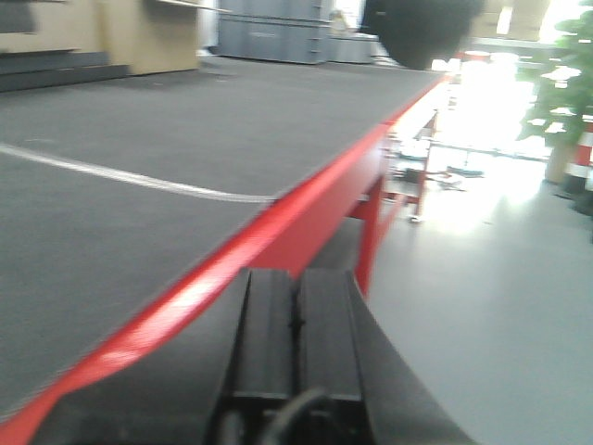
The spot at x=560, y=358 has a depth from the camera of 1536 mm.
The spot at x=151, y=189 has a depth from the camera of 599 mm.
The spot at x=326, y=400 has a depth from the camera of 74 mm.
